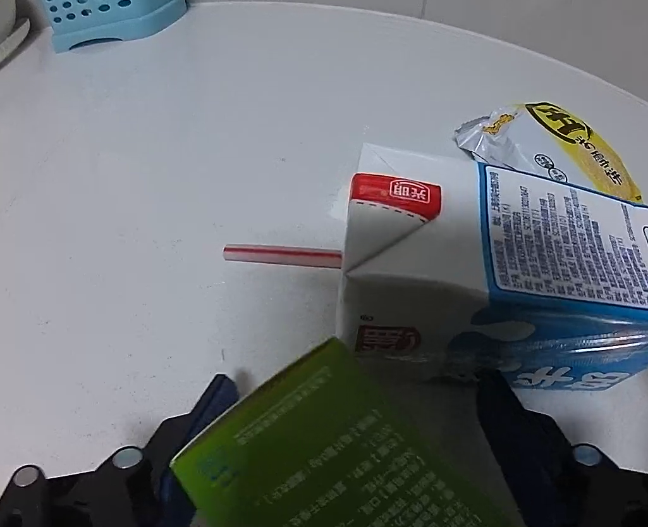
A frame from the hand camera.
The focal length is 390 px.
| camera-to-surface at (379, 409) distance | 7.8 cm. |
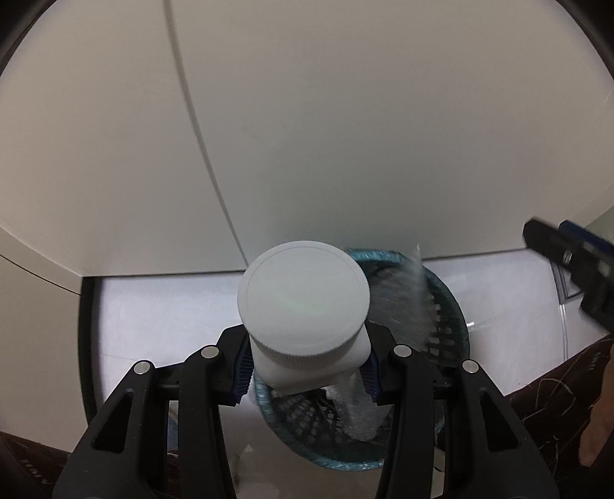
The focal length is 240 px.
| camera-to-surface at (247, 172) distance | 18.3 cm. |
